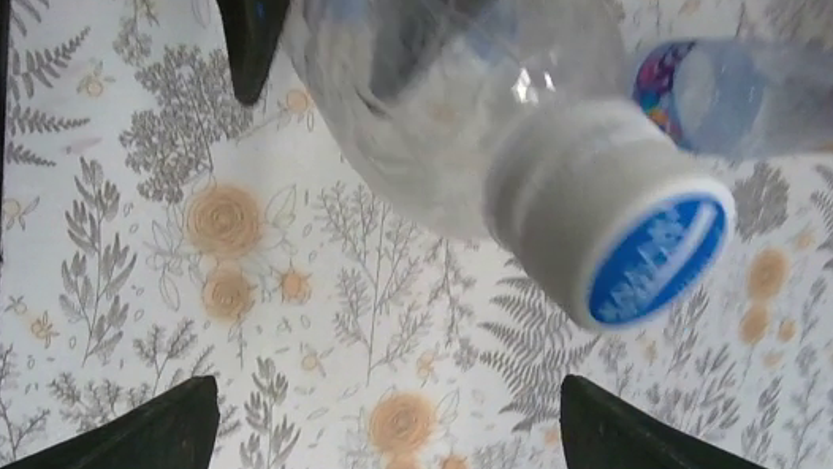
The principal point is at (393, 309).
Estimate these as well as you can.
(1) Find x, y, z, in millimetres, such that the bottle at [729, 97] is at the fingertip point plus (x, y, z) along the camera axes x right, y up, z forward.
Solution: (174, 128, 168)
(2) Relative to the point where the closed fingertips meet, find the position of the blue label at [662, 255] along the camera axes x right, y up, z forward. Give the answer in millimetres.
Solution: (39, 27, -64)
